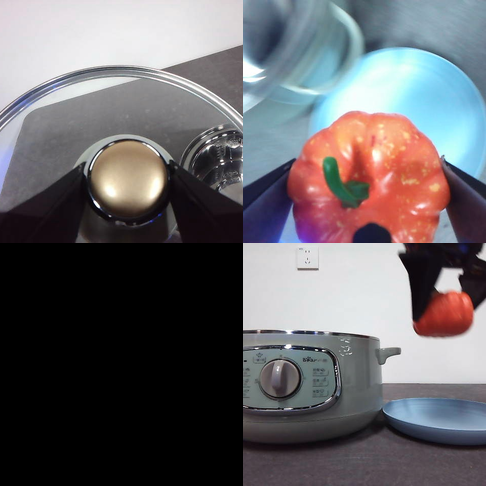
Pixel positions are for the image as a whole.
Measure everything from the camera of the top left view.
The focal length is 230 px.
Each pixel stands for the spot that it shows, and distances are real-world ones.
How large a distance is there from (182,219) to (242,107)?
1.978ft

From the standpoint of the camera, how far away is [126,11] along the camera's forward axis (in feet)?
2.285

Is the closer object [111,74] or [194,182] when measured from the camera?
[194,182]

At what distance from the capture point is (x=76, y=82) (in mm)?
161

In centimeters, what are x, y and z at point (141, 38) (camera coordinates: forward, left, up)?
(75.5, -6.7, 27.2)

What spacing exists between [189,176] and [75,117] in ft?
2.333

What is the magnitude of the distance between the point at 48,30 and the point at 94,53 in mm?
154

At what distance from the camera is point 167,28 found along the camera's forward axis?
2.427 ft

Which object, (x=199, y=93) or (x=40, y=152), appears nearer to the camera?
(x=199, y=93)

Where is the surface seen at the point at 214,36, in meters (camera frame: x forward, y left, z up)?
(0.772, -0.312, 0.287)

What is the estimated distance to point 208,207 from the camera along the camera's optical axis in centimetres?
8.0

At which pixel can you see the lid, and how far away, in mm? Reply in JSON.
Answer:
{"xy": [114, 126], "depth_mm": 706}

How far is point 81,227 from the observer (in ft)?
0.365

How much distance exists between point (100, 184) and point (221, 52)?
0.873 meters

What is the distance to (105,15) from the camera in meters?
0.699

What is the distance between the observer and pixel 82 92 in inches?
34.45

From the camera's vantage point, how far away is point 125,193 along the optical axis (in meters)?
0.102

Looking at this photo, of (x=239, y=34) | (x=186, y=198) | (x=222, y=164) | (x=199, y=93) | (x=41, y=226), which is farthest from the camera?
(x=239, y=34)
